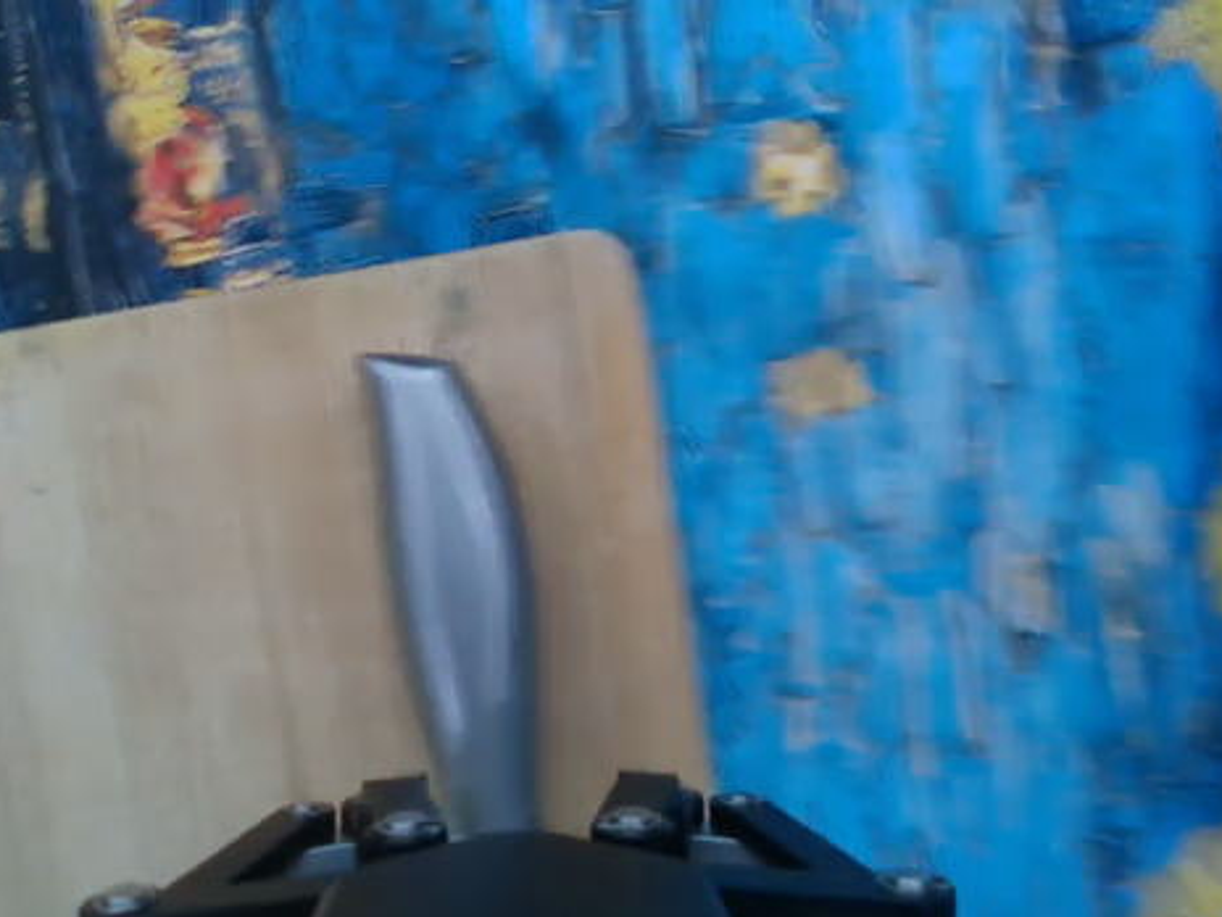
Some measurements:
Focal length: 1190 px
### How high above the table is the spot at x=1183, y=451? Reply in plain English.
Its height is 0.0 centimetres.

